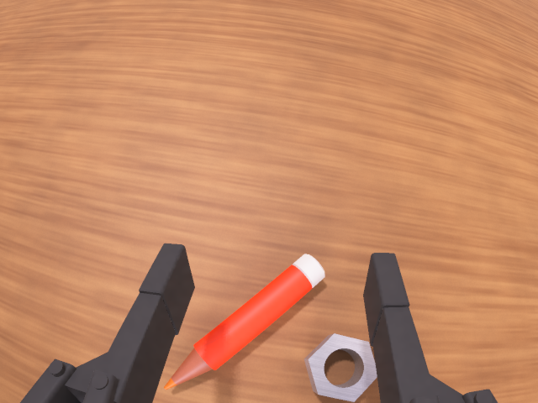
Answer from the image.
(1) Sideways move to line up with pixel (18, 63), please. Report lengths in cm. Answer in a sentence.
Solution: In the left-right direction, pixel (18, 63) is displaced from the claw by 29.2 cm left.
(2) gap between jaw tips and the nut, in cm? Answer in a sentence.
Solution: From the end effector fingertips to the nut it is 8.0 cm.
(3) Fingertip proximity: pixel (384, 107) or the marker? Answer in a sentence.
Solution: Among pixel (384, 107) and the marker, the end effector's fingertips are closer to the marker.
